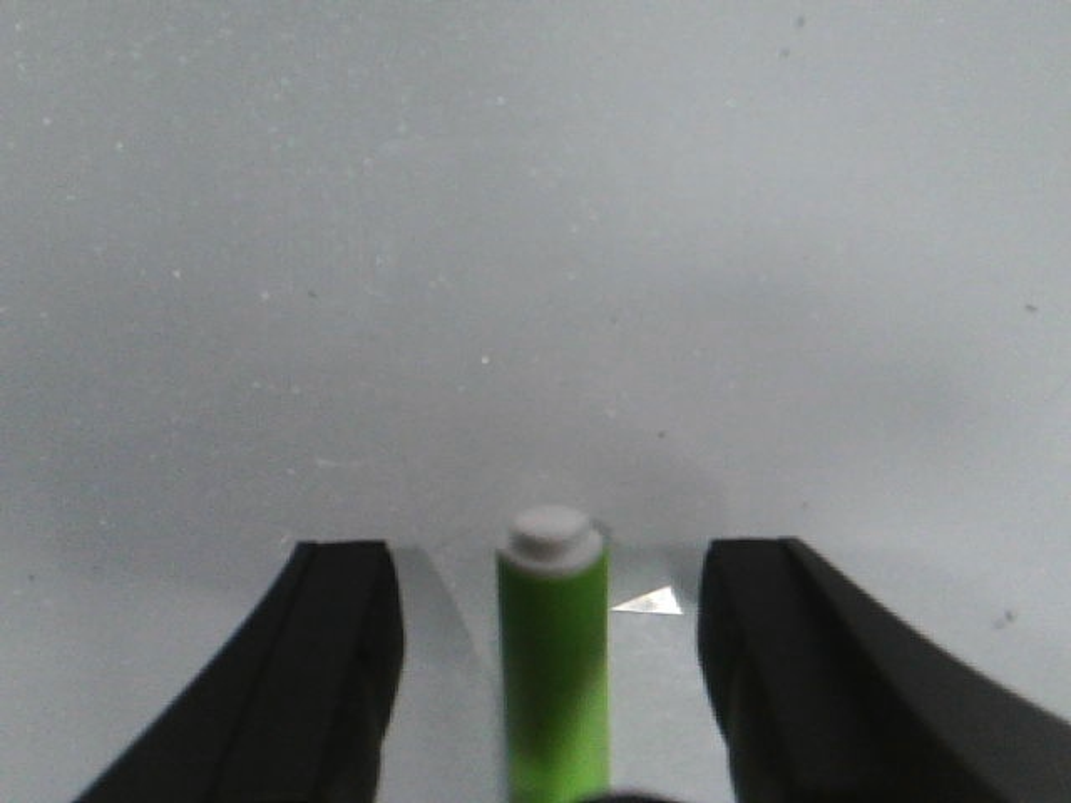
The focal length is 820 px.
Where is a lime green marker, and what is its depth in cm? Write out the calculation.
Position in the image: (553, 559)
Edge pixels: (502, 655), (605, 654)
Span in pixels = sqrt((605 - 502)**2 + (655 - 654)**2) = 103 px
Actual span ~ 1.5 cm
Distance = focal length * actual span / span in pixels = 820 * 1.5 / 103 = 11.9 cm
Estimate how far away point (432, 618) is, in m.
0.12
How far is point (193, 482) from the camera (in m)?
0.12
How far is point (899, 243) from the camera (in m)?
0.11
